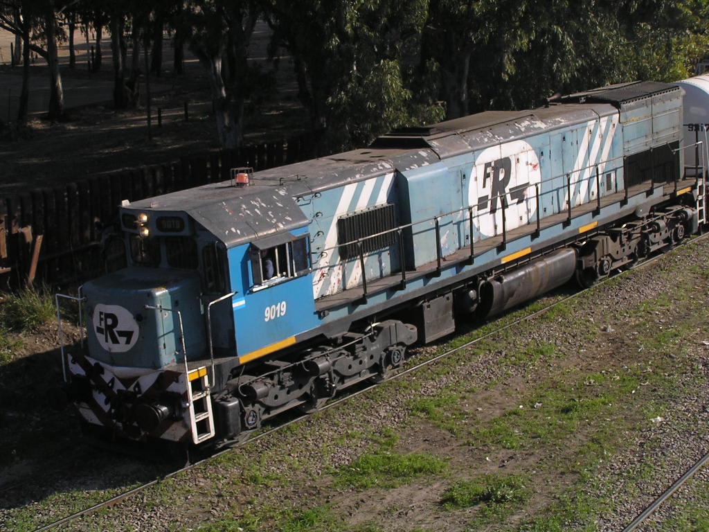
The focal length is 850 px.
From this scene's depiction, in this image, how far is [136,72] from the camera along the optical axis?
3834 centimetres

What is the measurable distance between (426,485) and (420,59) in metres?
17.9

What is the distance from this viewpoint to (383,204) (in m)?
13.1

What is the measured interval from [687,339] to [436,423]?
497 cm

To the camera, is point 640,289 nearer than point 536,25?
Yes

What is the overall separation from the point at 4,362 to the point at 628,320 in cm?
1049

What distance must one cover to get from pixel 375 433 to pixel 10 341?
661 cm

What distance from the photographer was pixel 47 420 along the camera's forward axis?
1240 centimetres

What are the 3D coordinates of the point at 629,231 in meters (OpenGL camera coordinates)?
(5.63, 0.70, -17.48)

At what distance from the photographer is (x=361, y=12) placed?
19.0m

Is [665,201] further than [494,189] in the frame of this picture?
Yes

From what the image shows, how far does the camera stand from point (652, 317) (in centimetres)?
1499

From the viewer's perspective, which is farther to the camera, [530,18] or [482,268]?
[530,18]

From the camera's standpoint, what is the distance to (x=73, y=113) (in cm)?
3694

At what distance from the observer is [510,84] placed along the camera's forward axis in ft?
82.6

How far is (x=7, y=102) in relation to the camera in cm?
4034

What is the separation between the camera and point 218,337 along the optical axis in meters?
10.6

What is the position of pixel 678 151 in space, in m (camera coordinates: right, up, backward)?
(7.38, 2.61, -19.38)

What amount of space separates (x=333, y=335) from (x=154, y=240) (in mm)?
2834

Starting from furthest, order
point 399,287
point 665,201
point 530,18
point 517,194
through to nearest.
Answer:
point 530,18, point 665,201, point 517,194, point 399,287

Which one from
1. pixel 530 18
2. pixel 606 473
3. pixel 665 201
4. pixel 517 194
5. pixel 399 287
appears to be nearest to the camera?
pixel 606 473

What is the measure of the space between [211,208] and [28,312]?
5.79 meters

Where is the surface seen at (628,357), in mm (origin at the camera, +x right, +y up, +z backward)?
(4303, -1431, -13391)
